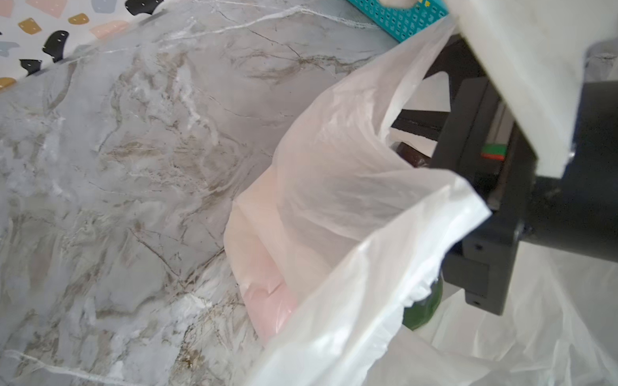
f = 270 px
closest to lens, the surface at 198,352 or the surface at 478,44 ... The surface at 478,44
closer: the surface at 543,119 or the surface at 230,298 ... The surface at 543,119
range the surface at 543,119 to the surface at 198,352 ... 14 in
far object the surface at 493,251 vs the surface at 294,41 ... The surface at 294,41
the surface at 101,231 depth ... 13 in
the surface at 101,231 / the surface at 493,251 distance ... 16 in
